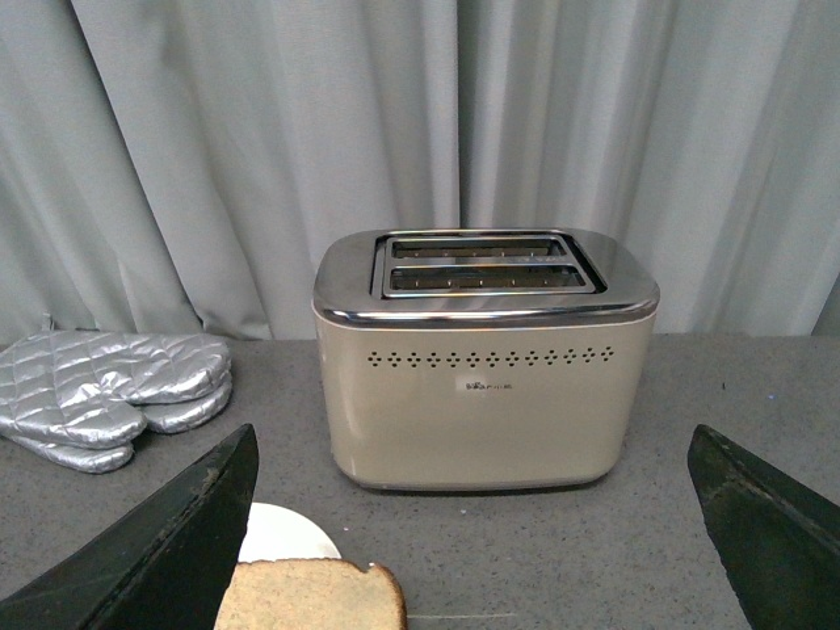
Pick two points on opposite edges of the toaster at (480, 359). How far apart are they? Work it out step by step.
Physical size ≈ 23.2 cm
Edges: (321, 361), (644, 358)
Apparent size = sqrt((644 - 321)^2 + (361 - 358)^2) = 323 px
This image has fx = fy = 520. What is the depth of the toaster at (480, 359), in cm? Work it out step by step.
Depth = focal length * physical size / apparent size = 520 * 23.2 / 323 = 37.3 cm
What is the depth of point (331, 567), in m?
0.350
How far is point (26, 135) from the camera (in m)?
0.509
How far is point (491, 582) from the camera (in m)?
0.371
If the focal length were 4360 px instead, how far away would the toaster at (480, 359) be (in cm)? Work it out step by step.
Depth = focal length * physical size / apparent size = 4360 * 23.2 / 323 = 313.2 cm
